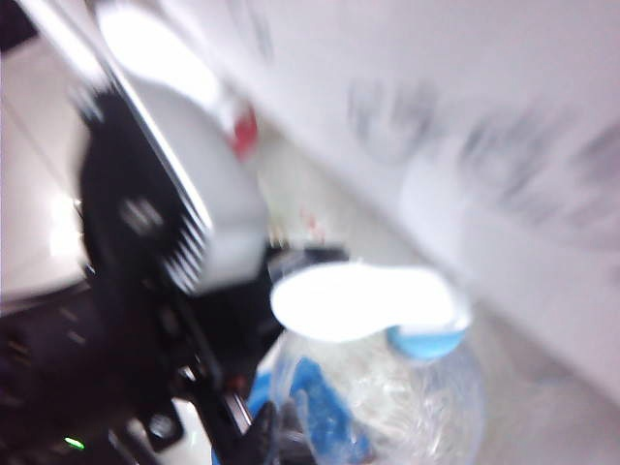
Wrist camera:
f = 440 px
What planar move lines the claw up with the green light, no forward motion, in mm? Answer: 74 millimeters to the left, 59 millimeters down
